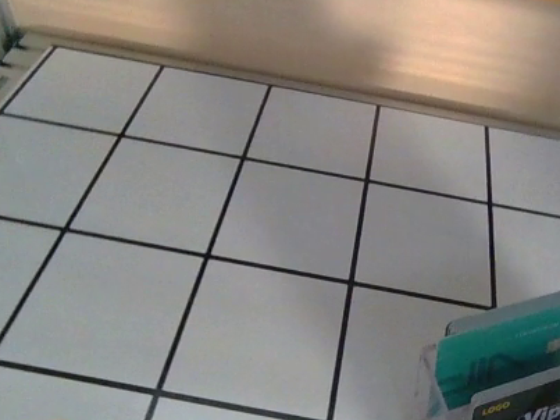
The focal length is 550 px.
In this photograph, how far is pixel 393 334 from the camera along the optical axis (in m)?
0.343

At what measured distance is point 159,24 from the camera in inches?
21.16

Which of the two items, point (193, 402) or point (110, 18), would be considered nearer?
point (193, 402)

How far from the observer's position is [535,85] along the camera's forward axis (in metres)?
0.490

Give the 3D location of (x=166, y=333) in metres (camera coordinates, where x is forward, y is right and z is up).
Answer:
(0.340, -0.069, -0.075)

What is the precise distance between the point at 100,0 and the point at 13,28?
101 mm

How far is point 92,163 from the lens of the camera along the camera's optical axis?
1.431 feet

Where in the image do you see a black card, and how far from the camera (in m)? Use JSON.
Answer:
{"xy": [546, 417], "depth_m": 0.263}

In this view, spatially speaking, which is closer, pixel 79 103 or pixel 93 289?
pixel 93 289

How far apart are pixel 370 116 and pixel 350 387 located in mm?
257

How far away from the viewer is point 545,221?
0.412m

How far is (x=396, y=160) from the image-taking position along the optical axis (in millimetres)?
451

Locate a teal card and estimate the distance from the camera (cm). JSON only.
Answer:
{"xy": [516, 341], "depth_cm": 26.8}

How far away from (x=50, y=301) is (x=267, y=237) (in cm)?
14.4

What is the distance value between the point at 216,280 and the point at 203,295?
14 mm

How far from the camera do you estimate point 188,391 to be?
12.41 inches

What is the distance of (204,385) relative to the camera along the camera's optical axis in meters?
0.317

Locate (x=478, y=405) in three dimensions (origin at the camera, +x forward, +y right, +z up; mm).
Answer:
(242, 93, -91)

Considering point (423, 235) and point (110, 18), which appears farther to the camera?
point (110, 18)
